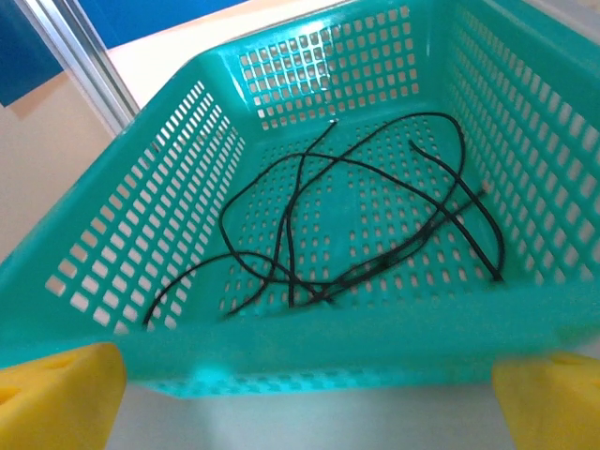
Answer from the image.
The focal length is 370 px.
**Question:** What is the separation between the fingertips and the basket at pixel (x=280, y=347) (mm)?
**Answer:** 8 millimeters

